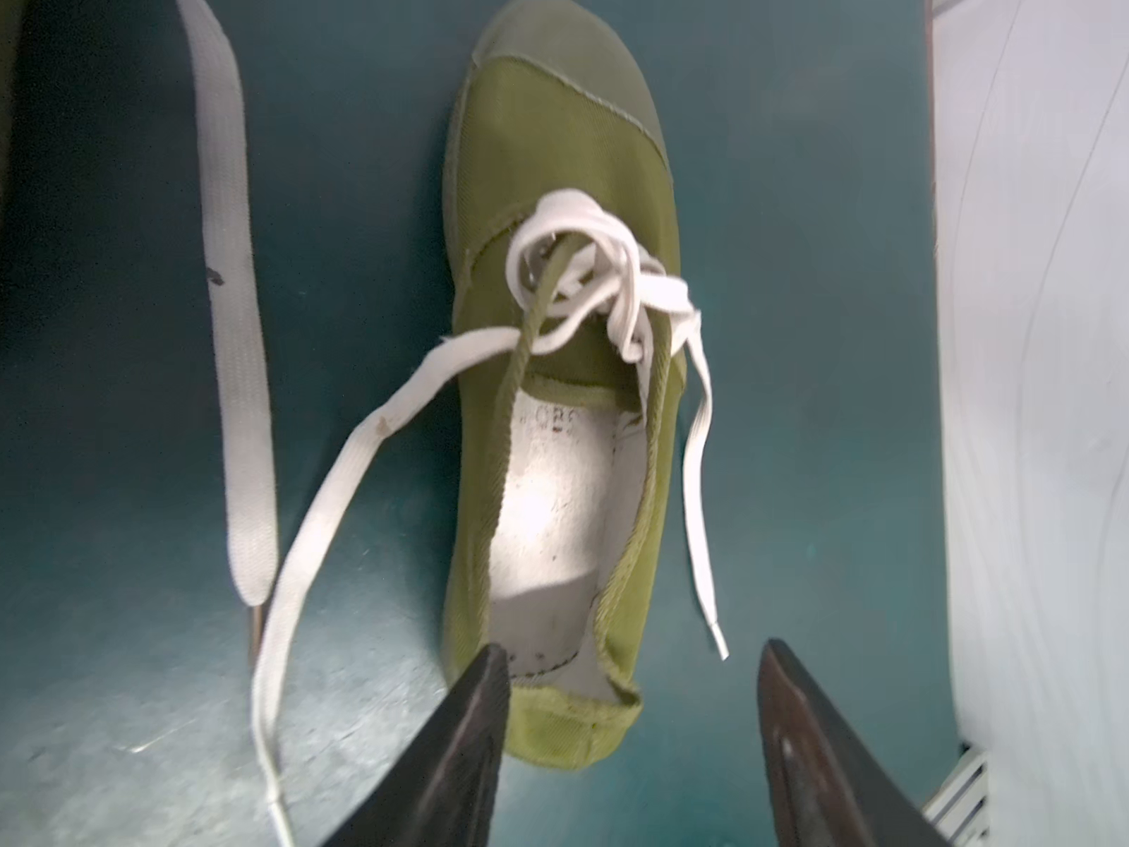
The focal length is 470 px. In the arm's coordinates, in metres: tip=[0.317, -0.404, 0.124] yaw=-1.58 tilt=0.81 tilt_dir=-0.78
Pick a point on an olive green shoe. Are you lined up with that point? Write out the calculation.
Olive green shoe: pixel (559, 195)
Spot straight below the gripper: (462, 570)
Error right in the picture ≈ 0.001 m
Error up in the picture ≈ 0.109 m
Picture right, in the arm's axes = (cos(yaw), sin(yaw)) = (cos(-1.58), sin(-1.58)) = (-0.009, -1.000)
Picture up, in the arm's axes = (-sin(yaw), cos(yaw)) = (1.000, -0.009)
Move = error right · picture right + error up · picture up = 0.001 · (-0.009, -1.000) + 0.109 · (1.000, -0.009) = (0.109, -0.002) m
New position = tip + move = (0.317, -0.404) + (0.109, -0.002) = (0.426, -0.406) m
Distance to move = √(0.109² + (-0.002)²) = 0.109 m
Lined up (within 0.02 m)? 0.109 ≥ 0.02, so no
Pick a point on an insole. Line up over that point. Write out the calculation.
Insole: pixel (578, 451)
Spot straight below the gripper: (462, 570)
Error right in the picture ≈ 0.044 m
Error up in the picture ≈ 0.042 m
Picture right, in the arm's axes = (cos(yaw), sin(yaw)) = (cos(-1.58), sin(-1.58)) = (-0.009, -1.000)
Picture up, in the arm's axes = (-sin(yaw), cos(yaw)) = (1.000, -0.009)
Move = error right · picture right + error up · picture up = 0.044 · (-0.009, -1.000) + 0.042 · (1.000, -0.009) = (0.042, -0.044) m
New position = tip + move = (0.317, -0.404) + (0.042, -0.044) = (0.359, -0.448) m
Distance to move = √(0.042² + (-0.044)²) = 0.061 m
Lined up before moving (within 0.02 m)? 0.061 ≥ 0.02, so no
